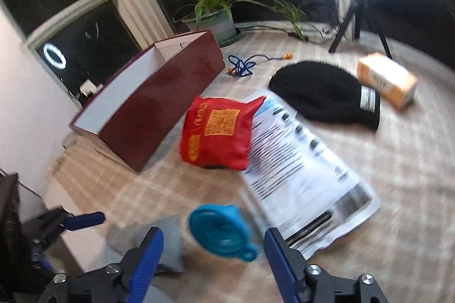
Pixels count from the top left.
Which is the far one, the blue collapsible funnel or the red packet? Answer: red packet
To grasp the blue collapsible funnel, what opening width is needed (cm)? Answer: 6.3
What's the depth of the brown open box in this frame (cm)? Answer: 27.8
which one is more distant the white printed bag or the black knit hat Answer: black knit hat
